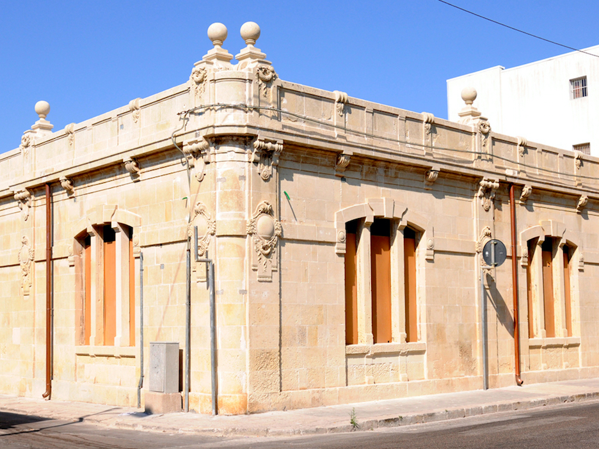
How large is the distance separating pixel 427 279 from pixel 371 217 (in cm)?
209

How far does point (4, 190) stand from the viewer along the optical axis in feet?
66.3

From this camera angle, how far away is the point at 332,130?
15316 millimetres

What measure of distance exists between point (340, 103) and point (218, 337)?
17.0 feet

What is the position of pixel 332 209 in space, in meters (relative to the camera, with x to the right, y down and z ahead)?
(0.64, -0.29, 15.33)

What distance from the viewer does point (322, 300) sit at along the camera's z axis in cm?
1487

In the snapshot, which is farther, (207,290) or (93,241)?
(93,241)

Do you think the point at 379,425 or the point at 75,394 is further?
the point at 75,394

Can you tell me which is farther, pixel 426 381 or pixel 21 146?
pixel 21 146

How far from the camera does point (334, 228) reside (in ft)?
50.2

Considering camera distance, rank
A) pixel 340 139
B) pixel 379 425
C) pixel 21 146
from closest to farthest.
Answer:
pixel 379 425
pixel 340 139
pixel 21 146

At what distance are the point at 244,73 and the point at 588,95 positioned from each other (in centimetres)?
2499

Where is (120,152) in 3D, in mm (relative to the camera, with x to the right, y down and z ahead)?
(-3658, -1473, 16012)

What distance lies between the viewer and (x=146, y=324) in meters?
15.3

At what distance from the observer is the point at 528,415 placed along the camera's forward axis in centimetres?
1393

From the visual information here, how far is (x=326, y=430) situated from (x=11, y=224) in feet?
38.7

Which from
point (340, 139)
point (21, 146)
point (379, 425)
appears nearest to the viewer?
point (379, 425)

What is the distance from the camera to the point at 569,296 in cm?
2113

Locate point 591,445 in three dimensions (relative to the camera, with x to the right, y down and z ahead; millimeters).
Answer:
(3615, 2737, 9831)

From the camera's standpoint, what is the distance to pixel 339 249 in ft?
50.2

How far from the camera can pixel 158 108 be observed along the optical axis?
603 inches

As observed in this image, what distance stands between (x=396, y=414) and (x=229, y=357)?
299cm

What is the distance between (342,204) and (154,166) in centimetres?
378
